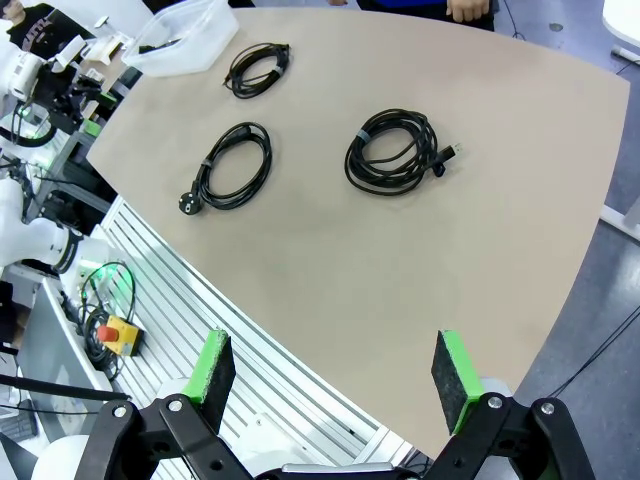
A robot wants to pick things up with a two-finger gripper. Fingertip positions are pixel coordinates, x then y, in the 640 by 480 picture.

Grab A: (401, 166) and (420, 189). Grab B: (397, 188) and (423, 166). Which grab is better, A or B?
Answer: A

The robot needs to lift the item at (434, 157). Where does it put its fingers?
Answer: [[397, 142], [433, 186]]

